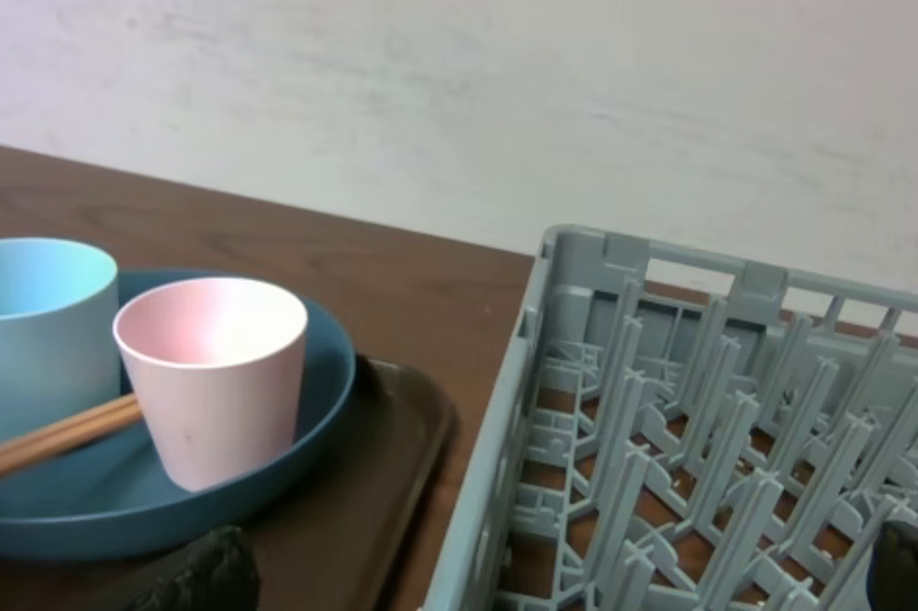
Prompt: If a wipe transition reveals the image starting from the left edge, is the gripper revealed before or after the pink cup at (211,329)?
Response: After

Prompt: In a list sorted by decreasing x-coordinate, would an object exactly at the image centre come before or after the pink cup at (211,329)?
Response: Before

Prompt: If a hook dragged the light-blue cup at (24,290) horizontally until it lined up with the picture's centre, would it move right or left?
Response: Right

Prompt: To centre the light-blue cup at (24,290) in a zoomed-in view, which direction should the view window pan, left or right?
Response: Left

